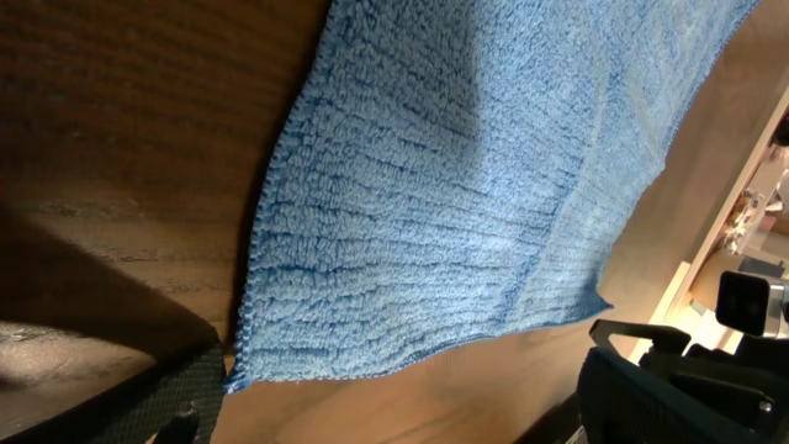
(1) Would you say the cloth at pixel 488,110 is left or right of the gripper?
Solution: Right.
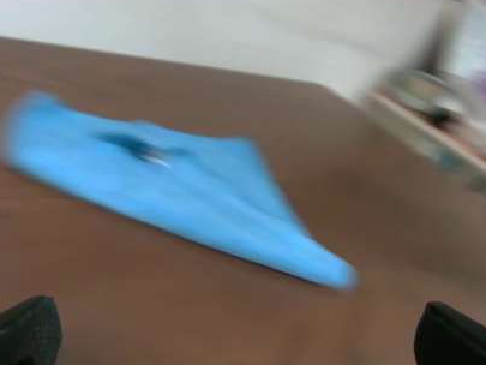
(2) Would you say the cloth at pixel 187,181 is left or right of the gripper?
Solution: Left.
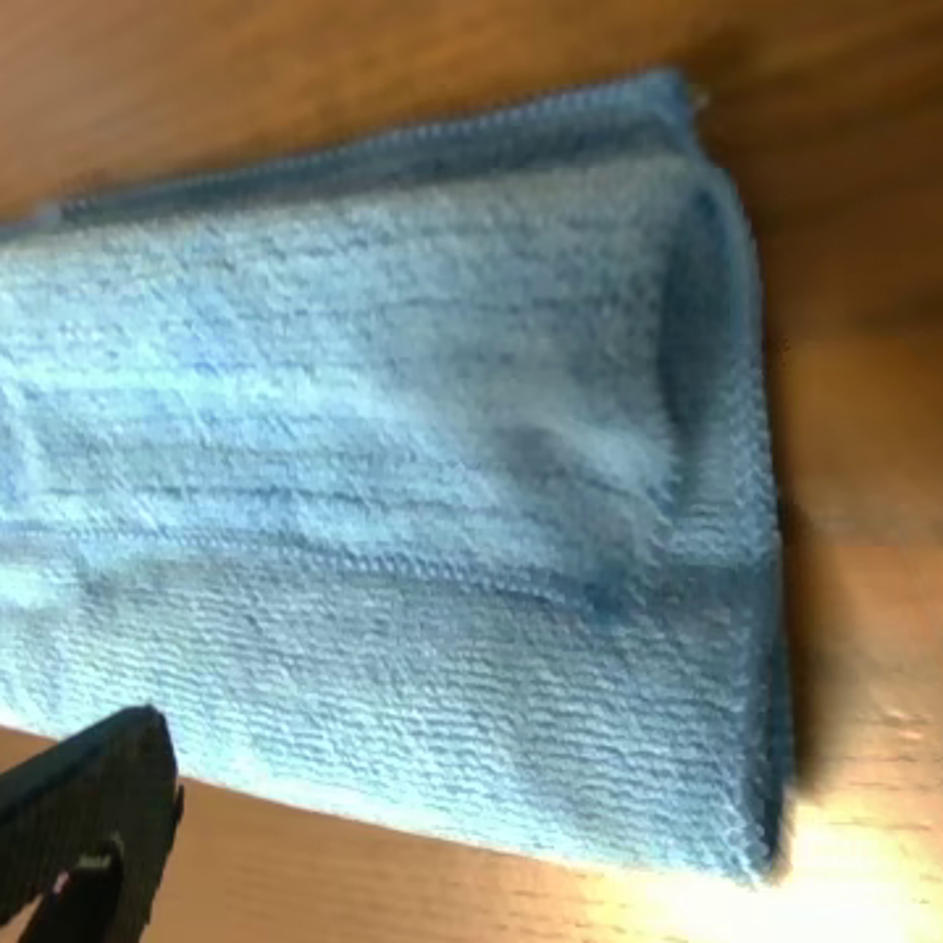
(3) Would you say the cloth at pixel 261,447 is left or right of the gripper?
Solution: Left.
